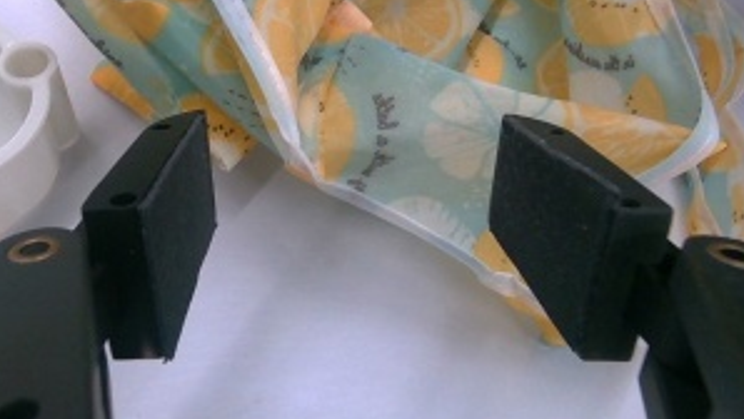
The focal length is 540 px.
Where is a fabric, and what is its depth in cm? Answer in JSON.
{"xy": [358, 23], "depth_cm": 17.9}
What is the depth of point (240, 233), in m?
0.189
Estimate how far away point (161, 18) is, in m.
0.151
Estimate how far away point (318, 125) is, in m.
0.150
